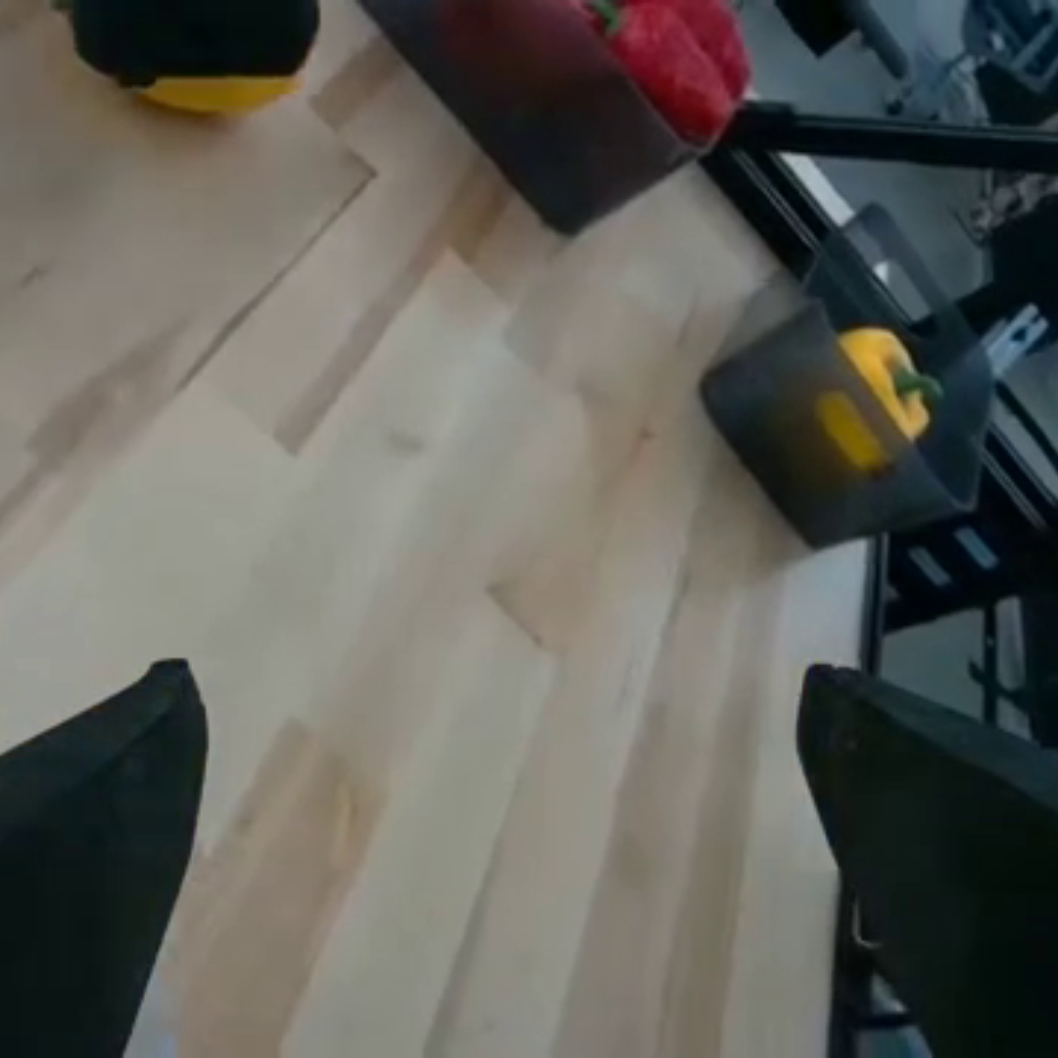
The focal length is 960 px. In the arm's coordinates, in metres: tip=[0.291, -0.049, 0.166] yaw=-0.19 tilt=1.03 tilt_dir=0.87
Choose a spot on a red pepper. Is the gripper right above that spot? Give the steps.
Red pepper: at (659, 54)
Spot straight below the gripper: (7, 888)
Error right in the image ≈ 0.180 m
Error up in the image ≈ 0.361 m
Image right, in the arm's axes = (cos(yaw), sin(yaw)) = (cos(-0.19), sin(-0.19)) = (0.982, -0.189)
Image up, in the arm's axes = (-sin(yaw), cos(yaw)) = (0.189, 0.982)
Move = error right * image right + error up * image up = 0.180 * (0.982, -0.189) + 0.361 * (0.189, 0.982) = (0.245, 0.320) m
New position = tip + move = (0.291, -0.049) + (0.245, 0.320) = (0.536, 0.271) m
Distance to move = sqrt(0.245^2 + 0.320^2) = 0.403 m
Lined up (within 0.02 m)? 0.403 >= 0.02, so no
